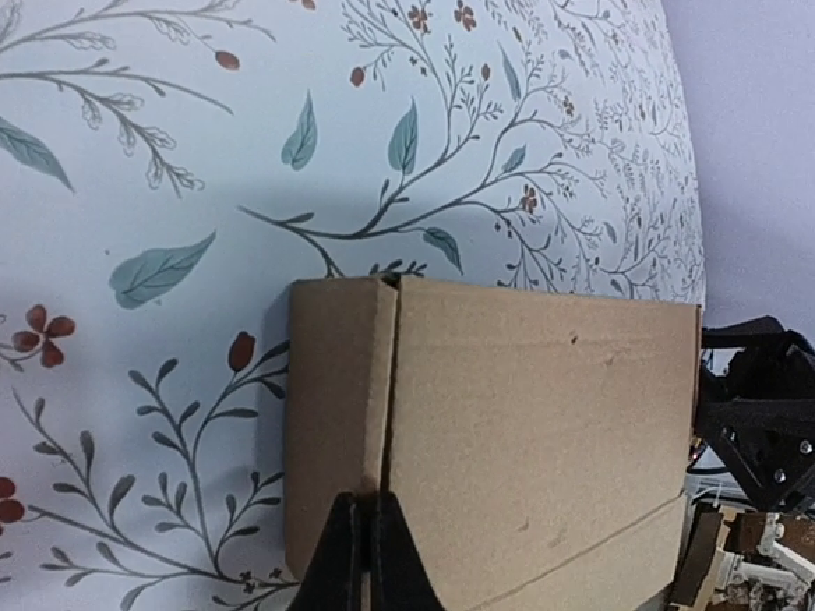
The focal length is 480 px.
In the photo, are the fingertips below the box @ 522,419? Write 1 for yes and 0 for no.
1.

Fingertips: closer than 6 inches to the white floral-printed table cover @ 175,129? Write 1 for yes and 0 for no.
1

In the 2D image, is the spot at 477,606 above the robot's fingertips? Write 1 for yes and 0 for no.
0.

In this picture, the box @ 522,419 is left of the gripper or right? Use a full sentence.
The side of the gripper that the box @ 522,419 is on is the right.

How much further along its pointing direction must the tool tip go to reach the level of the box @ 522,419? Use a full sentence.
The along-axis distance from the fingertips to the box @ 522,419 works out to 0.028 meters.

